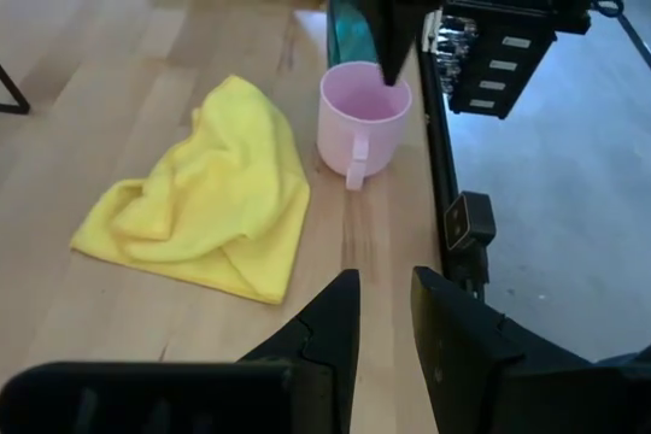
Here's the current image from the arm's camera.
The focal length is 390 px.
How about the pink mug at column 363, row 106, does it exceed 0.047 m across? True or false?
True.
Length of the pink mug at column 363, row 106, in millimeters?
Around 130 mm.
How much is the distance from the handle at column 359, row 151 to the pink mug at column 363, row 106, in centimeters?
Around 8.4 cm.
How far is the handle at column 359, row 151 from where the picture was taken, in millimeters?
Around 354 mm.
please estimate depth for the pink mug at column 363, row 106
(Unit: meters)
Around 0.414 m.
